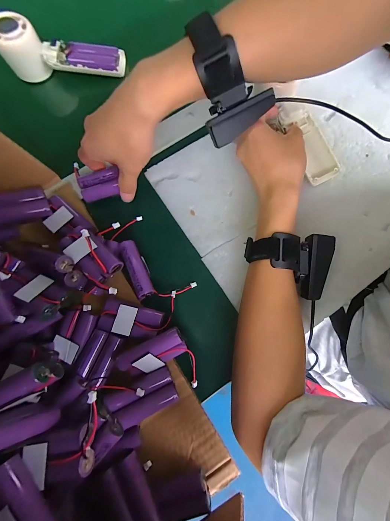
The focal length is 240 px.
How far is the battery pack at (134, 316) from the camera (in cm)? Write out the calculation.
Edge pixels: (101, 311), (158, 329)
Actual size ≈ 6.6 cm
Size in pixels = sqrt((158 - 101)^2 + (329 - 311)^2) = 60 px
Depth = focal length * actual size / size in pixels = 240 * 6.6 / 60 = 26.4 cm
